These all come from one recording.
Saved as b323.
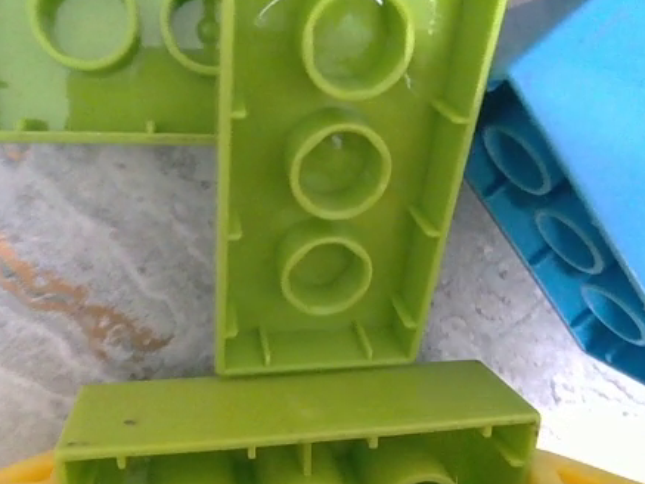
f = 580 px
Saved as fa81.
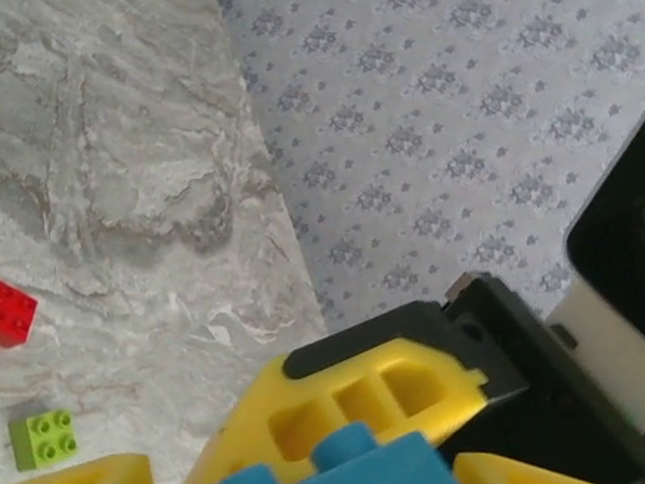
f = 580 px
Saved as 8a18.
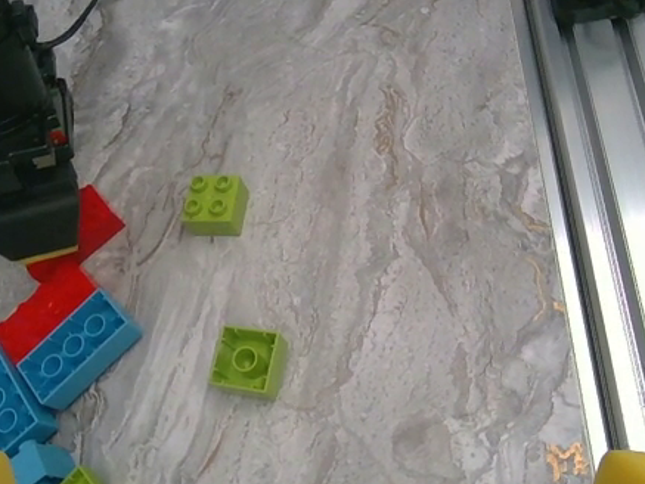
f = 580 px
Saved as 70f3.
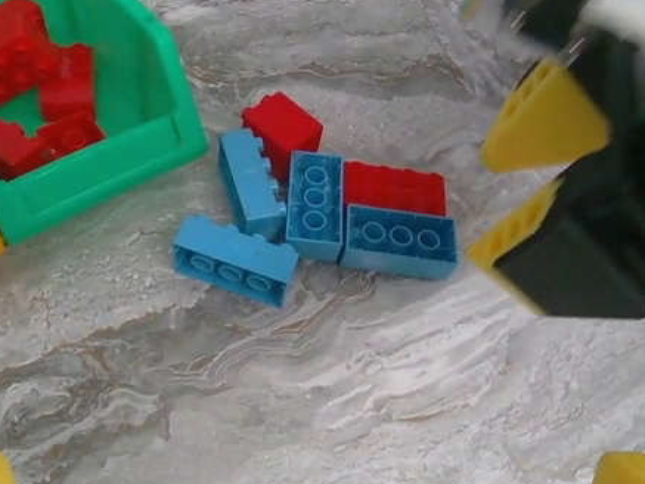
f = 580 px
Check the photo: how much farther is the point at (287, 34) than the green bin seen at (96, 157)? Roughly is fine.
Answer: 143 millimeters.
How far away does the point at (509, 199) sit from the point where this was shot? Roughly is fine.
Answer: 390 millimeters.
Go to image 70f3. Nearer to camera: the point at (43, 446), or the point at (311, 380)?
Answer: The point at (43, 446).
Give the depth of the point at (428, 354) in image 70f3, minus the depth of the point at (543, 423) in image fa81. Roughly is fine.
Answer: 192 millimeters.
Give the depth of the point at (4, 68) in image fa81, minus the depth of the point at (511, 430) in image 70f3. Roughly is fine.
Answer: 131 millimeters.
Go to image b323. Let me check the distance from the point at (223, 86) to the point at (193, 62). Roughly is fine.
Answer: 17 millimeters.
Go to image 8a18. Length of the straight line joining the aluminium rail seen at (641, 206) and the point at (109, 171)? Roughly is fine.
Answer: 326 millimeters.
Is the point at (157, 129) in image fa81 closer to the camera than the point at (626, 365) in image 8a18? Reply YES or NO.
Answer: NO.
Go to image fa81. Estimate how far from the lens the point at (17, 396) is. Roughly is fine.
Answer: 360 millimeters.
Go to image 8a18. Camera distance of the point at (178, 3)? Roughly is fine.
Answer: 461 millimeters.
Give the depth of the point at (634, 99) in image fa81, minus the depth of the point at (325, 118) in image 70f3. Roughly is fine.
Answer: 247 millimeters.
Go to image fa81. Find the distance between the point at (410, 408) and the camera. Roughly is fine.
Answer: 117 millimeters.
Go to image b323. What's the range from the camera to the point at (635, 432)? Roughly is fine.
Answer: 122 millimeters.
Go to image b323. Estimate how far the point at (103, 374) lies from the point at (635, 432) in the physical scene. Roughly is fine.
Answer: 107 millimeters.
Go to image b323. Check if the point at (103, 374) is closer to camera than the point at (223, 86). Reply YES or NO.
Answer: NO.
